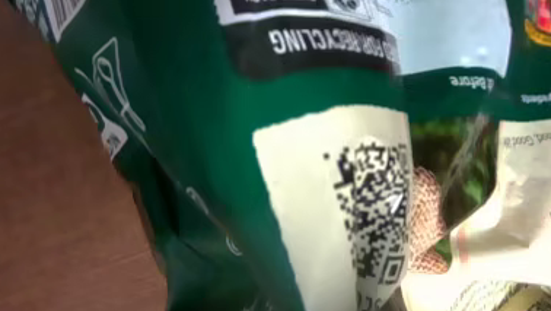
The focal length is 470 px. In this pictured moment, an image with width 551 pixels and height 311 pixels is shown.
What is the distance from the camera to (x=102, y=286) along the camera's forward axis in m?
0.31

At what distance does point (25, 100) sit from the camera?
317mm

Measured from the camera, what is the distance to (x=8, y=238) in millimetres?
315

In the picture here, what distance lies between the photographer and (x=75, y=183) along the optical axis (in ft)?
1.02

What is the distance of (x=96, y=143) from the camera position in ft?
1.02

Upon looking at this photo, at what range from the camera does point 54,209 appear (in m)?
0.31

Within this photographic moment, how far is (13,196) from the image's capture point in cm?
31.5

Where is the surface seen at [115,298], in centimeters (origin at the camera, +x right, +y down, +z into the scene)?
(-9.4, 8.5, 30.5)

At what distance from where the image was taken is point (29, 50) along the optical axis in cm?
31.8

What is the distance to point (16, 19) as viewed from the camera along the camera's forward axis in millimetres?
320

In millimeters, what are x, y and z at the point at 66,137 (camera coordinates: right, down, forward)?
(-128, -12, 312)

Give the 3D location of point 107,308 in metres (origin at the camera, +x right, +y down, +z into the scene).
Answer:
(-0.099, 0.090, 0.305)
